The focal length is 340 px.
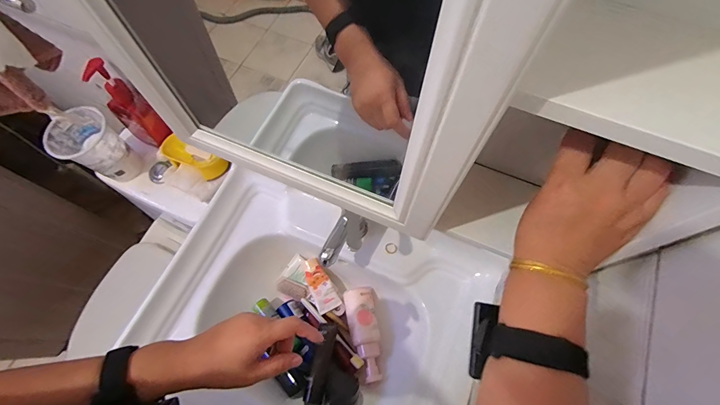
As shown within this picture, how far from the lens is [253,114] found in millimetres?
1273

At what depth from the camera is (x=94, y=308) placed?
100.3 cm

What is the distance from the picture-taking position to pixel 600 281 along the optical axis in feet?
1.179

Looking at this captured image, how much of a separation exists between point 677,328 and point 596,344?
86 mm

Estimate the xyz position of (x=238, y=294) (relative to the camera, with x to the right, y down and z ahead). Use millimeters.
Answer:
(-264, 199, 744)

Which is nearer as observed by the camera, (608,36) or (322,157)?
(608,36)

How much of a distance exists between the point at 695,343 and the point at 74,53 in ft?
3.252

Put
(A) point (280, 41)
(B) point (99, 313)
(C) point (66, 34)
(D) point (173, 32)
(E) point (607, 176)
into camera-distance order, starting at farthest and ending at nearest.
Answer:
(A) point (280, 41), (D) point (173, 32), (B) point (99, 313), (C) point (66, 34), (E) point (607, 176)

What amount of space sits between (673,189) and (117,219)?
191.5cm

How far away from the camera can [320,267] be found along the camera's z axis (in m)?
0.760

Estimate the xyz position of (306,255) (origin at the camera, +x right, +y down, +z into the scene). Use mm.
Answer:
(-126, 123, 802)

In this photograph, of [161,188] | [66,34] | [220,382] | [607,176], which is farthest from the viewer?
[161,188]

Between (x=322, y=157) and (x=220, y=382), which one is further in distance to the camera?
(x=322, y=157)

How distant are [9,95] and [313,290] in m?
0.566

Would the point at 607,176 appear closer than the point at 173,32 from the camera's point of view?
Yes

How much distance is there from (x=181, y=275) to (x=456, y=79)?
2.255 feet

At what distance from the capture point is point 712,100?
20.2 centimetres

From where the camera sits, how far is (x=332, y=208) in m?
0.769

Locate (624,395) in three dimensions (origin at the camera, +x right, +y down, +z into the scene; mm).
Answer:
(207, 151, 267)

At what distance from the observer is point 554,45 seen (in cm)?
27.7

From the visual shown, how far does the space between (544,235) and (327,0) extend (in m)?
0.482

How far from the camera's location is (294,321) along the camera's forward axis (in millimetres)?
395

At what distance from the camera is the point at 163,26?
3.773 ft
